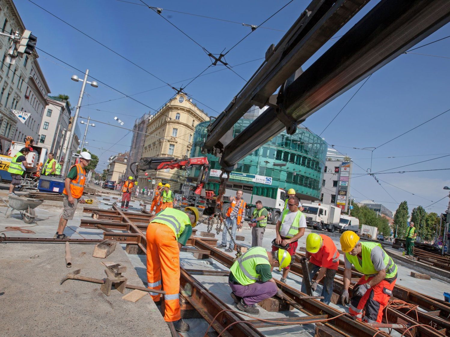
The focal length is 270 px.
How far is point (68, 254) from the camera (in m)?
3.713
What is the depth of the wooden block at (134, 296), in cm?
296.7
